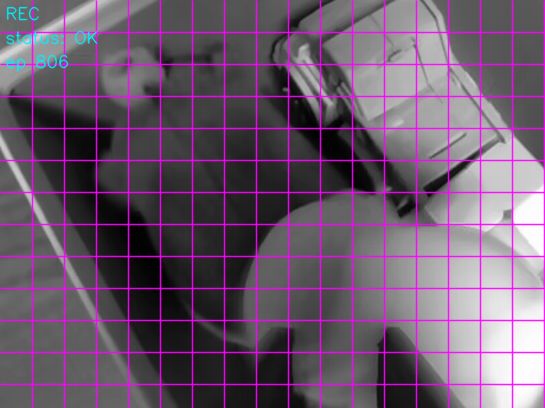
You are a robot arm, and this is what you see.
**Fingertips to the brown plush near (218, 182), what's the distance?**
about 0.062 metres

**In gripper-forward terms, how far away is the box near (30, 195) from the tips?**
about 0.039 metres

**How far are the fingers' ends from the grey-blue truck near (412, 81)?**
about 0.108 metres

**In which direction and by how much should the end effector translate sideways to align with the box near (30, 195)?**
left 0.083 metres

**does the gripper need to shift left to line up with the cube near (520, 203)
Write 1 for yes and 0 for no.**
0

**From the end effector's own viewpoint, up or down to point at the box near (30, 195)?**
up

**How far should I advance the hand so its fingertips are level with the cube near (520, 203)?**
about 0.078 metres

